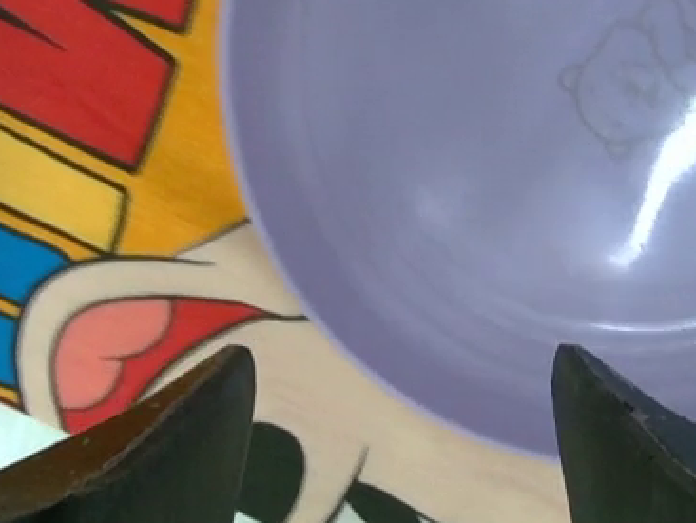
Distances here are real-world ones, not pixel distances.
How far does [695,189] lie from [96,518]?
0.162 m

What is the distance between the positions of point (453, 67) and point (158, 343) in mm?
125

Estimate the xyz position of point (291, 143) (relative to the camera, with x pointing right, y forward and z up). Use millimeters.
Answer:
(-13, 185, 29)

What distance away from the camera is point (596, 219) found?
0.628ft

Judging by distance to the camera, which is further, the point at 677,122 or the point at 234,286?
the point at 234,286

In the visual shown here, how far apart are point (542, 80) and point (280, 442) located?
0.143 m

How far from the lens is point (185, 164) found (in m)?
0.207

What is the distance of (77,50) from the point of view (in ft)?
0.649

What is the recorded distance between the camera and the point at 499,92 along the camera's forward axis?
0.594ft

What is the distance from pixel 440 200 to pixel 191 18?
0.255ft

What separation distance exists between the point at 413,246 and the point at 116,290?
0.092 meters

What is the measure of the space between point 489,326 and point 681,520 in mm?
130

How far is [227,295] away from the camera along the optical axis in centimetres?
22.5

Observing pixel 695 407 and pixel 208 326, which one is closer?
pixel 695 407

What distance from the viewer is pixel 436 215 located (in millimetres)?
198

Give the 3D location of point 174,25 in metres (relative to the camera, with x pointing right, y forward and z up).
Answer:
(-0.043, 0.190, 0.059)

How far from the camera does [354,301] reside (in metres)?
0.199

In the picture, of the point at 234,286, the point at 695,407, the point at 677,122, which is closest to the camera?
the point at 677,122

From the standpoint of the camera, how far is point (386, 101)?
0.186 m

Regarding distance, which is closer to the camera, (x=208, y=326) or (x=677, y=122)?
(x=677, y=122)

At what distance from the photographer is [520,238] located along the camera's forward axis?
19.8 cm

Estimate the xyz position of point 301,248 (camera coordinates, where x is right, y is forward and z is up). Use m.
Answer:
(-0.011, 0.191, 0.003)

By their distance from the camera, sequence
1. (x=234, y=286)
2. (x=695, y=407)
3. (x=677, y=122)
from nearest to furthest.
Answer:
(x=677, y=122) → (x=695, y=407) → (x=234, y=286)
